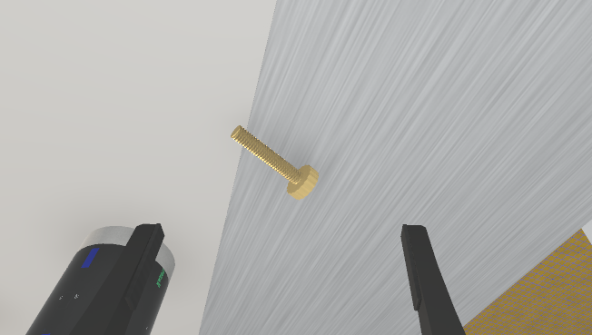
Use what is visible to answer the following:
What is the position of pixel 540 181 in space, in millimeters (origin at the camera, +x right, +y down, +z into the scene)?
(141, 8, 231)

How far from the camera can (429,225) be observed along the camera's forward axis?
259 millimetres

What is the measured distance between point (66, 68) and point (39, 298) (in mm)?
207

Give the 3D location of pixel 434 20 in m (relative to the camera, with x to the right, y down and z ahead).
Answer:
(0.061, -0.065, 0.183)

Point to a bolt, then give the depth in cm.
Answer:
(296, 178), 22.5 cm

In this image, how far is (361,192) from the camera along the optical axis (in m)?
0.246

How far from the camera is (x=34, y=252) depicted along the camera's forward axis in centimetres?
29.8

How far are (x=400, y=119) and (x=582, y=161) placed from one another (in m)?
0.106

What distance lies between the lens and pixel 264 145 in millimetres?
218

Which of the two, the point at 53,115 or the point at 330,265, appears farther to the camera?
the point at 330,265

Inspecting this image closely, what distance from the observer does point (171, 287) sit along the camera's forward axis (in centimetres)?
31.3

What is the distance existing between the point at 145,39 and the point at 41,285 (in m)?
0.223

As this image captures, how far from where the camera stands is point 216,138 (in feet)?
0.750

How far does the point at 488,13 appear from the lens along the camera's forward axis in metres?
0.179

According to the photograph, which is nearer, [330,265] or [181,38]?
[181,38]

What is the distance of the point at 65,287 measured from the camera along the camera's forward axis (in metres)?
0.242

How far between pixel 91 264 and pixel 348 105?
173mm
